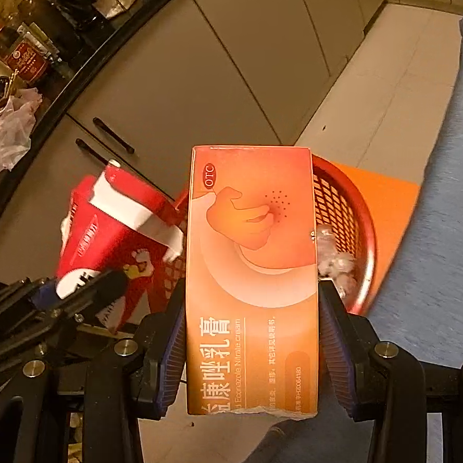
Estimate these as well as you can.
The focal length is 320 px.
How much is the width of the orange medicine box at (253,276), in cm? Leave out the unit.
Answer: 4.5
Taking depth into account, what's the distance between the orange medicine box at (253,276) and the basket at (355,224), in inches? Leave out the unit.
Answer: 6.4
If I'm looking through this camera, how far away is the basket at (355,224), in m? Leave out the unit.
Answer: 0.246
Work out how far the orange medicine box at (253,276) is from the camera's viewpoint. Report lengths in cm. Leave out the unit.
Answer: 10.5
